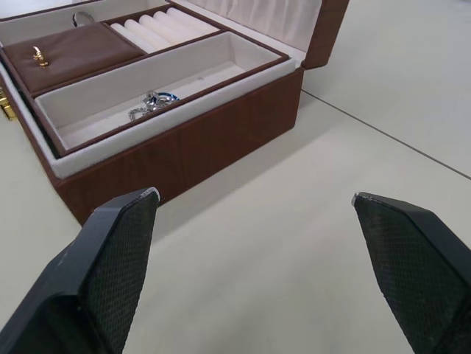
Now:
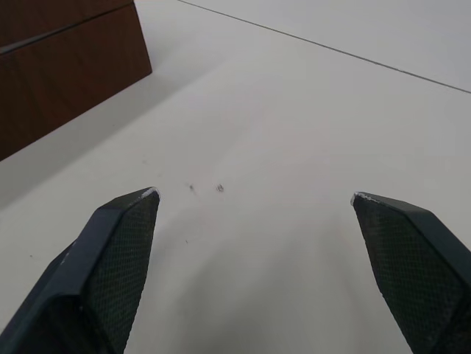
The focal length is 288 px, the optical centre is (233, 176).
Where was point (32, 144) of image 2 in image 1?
hidden
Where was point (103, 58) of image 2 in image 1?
[183, 160]
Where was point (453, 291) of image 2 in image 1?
on the gripper
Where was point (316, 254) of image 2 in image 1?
out of view
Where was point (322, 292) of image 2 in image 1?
out of view
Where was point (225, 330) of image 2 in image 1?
out of view
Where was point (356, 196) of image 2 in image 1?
on the gripper
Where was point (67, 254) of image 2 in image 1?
on the gripper
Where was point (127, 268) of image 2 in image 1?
on the gripper
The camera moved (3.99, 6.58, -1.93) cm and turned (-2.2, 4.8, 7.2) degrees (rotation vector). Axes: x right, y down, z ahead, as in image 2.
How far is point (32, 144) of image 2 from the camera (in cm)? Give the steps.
Same point in image 1: hidden, so can't triangulate
Depth by eye ≈ 17.6 cm
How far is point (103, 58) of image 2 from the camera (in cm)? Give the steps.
Same point in image 1: (183, 160)
Lens distortion: small
With the camera's turn undone = (183, 160) rotated by (2.2, -4.8, -7.2) degrees = (155, 157)
Parallax in y = 157 − 58 = 99 px
Pixels from centre = 157 − 176 = -19 px
Depth = (focal length × move down − pixels from centre × move ahead) ÷ parallax = (288 × 6.58 − (-19) × (-1.93)) ÷ 99 = (1895.04 − 36.67) ÷ 99 = 1858.37 ÷ 99 = 18.8 cm
